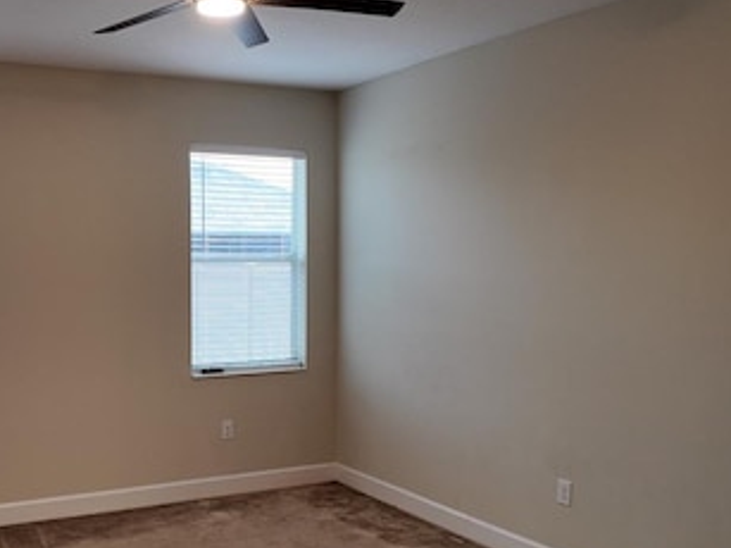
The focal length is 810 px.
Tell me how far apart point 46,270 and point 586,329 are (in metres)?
2.74

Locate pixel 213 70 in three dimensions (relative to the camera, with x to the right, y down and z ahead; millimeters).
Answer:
(-856, -1134, 4494)

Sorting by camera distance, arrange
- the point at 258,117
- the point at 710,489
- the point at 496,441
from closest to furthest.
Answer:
the point at 710,489 → the point at 496,441 → the point at 258,117

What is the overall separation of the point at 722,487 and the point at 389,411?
77.4 inches

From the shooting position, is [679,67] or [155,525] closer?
[679,67]

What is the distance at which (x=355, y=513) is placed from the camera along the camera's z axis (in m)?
4.62

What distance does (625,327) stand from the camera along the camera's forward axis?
365cm

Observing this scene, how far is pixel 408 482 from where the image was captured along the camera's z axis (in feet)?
15.5

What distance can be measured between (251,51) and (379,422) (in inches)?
90.3

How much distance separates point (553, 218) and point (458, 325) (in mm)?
803

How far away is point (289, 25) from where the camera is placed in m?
3.68

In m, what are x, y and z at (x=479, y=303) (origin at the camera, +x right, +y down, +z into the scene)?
(0.56, 0.16, 4.31)

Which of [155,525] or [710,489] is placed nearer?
[710,489]

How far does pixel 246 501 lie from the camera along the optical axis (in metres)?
4.73

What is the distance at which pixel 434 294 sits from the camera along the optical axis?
4.58 metres

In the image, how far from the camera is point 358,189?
16.8 feet

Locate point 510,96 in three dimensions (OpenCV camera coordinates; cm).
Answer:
(66, -84, 412)

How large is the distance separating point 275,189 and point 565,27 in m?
1.99

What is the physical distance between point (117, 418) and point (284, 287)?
54.0 inches

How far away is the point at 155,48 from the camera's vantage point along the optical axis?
3.94 m

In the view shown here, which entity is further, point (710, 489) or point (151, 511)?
point (151, 511)

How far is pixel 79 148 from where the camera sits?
14.2 feet

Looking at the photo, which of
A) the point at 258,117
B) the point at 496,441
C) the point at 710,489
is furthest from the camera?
the point at 258,117
